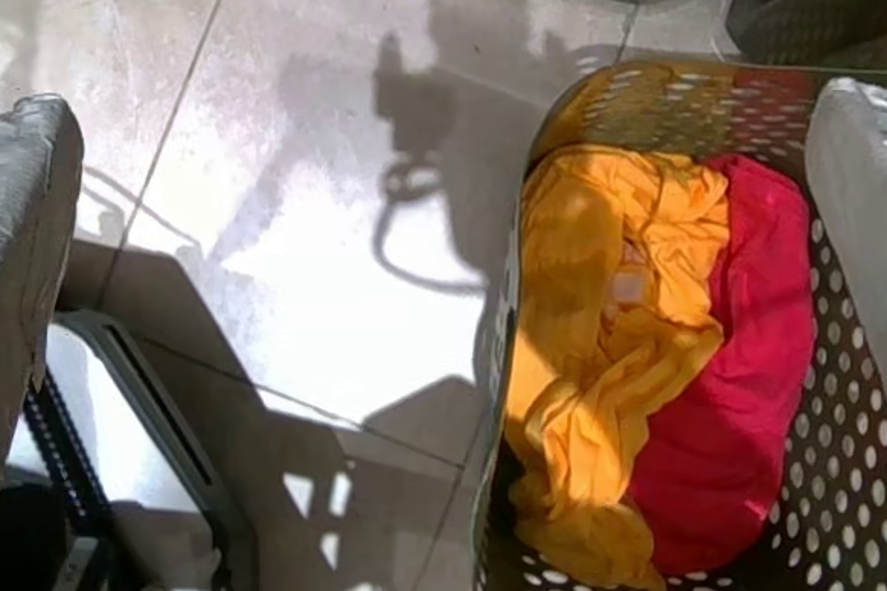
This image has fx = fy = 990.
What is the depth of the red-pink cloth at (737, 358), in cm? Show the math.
Actual span ≈ 30.2 cm
Opposite edges: (682, 573), (784, 175)
Span in pixels = sqrt((784 - 682)^2 + (573 - 175)^2) = 411 px
Depth = focal length * actual span / span in pixels = 990 * 30.2 / 411 = 72.7 cm
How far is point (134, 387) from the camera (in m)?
0.616
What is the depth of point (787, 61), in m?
0.737
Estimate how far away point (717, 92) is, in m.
0.579
